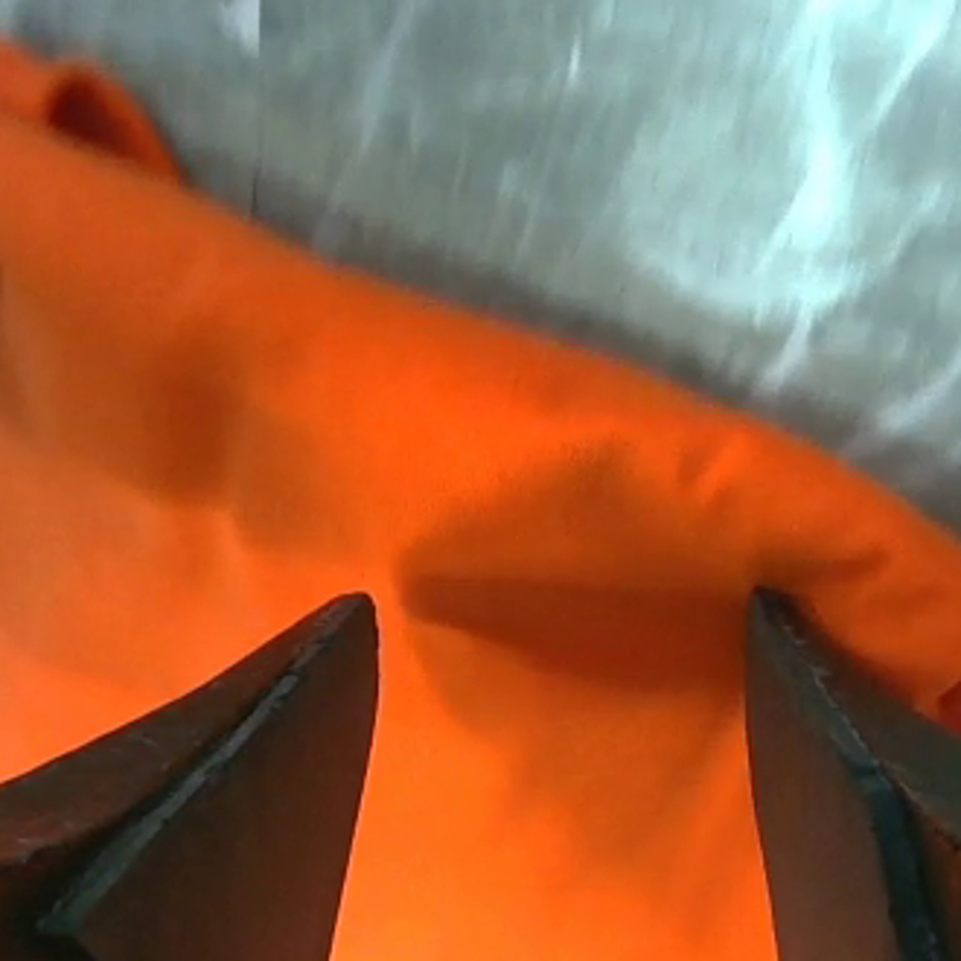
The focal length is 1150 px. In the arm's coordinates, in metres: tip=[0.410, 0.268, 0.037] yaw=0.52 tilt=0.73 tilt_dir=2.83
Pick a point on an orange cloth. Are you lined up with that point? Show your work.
Orange cloth: at (129, 429)
Going straight down, the gripper lands at: (567, 617)
Offset right in the image ≈ -0.070 m
Offset up in the image ≈ 0.017 m
Image right, in the arm's axes = (cos(yaw), sin(yaw)) = (cos(0.52), sin(0.52)) = (0.868, 0.497)
Image up, in the arm's axes = (-sin(yaw), cos(yaw)) = (-0.497, 0.868)
Move = offset right × image right + offset up × image up = -0.070 × (0.868, 0.497) + 0.017 × (-0.497, 0.868) = (-0.069, -0.020) m
Goal = tip + move = (0.410, 0.268) + (-0.069, -0.020) = (0.341, 0.248) m
Length of the move = √((-0.069)² + (-0.020)²) = 0.072 m
Lined up (within 0.02 m)? 0.072 ≥ 0.02, so no
